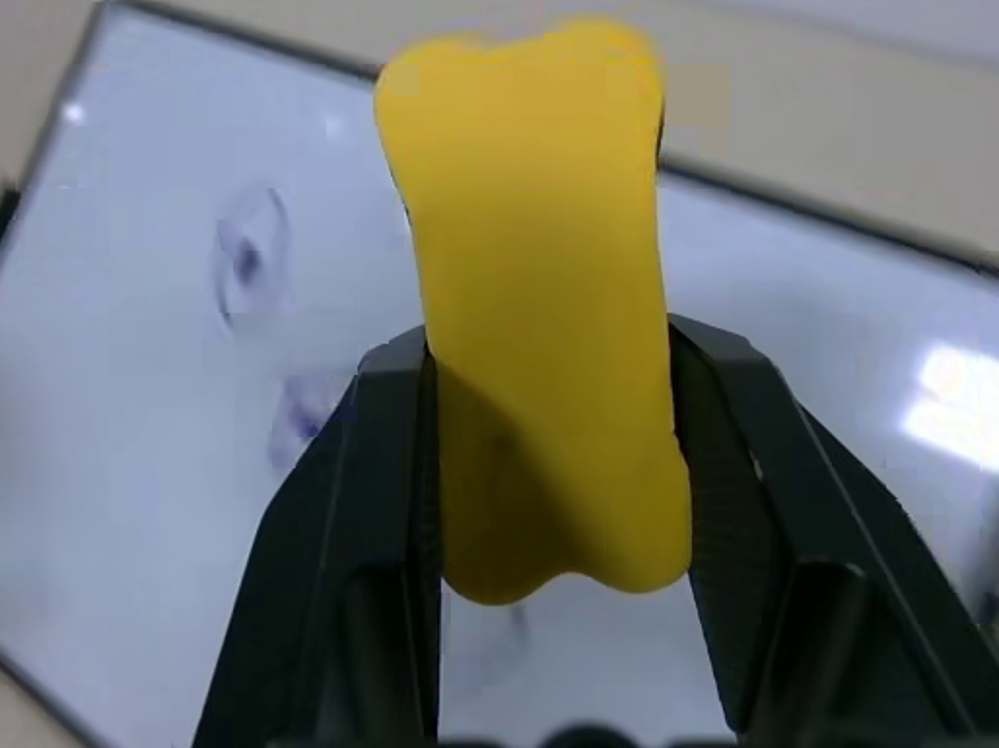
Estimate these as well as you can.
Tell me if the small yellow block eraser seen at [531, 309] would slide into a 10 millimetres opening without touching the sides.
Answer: no
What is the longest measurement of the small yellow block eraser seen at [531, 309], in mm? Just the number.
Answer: 61
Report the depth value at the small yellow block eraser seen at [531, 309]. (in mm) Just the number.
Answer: 83
